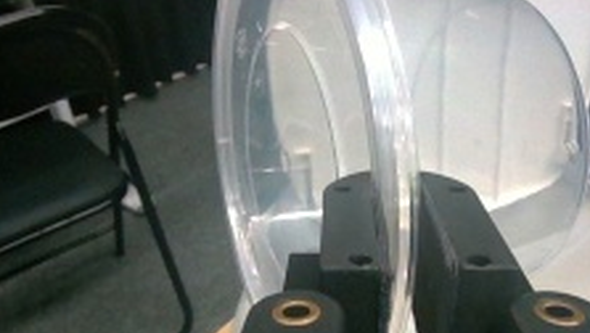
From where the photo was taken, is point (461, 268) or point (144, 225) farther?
point (144, 225)

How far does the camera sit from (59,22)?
890 mm

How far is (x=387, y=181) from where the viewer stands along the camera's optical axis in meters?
0.100

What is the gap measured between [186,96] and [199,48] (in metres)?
0.260

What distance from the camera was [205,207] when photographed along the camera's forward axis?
5.728ft

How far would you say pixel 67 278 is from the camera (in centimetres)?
152.1

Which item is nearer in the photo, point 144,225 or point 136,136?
point 144,225

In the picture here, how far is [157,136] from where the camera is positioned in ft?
6.995

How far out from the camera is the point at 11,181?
112.0 centimetres

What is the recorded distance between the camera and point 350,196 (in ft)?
0.338

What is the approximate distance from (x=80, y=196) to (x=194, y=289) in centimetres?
46.8

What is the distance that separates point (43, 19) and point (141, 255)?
0.843 metres

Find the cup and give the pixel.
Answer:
(310, 99)

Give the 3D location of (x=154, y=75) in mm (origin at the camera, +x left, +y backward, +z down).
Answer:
(565, -2423, -368)

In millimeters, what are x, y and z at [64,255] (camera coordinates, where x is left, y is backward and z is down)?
(623, -1604, 244)

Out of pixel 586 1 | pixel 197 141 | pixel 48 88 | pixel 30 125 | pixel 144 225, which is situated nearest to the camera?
pixel 586 1

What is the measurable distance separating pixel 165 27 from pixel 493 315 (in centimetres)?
244.2

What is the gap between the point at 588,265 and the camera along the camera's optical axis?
0.288 meters
